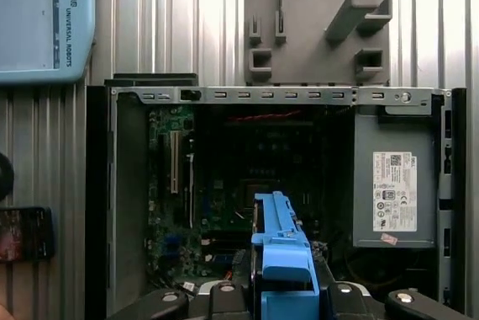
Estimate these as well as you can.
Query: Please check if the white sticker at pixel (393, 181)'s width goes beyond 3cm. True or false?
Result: true
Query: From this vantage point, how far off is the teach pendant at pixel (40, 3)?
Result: approx. 45.6cm
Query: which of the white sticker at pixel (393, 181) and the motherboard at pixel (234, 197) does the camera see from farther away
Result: the motherboard
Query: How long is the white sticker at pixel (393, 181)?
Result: approx. 7.7cm
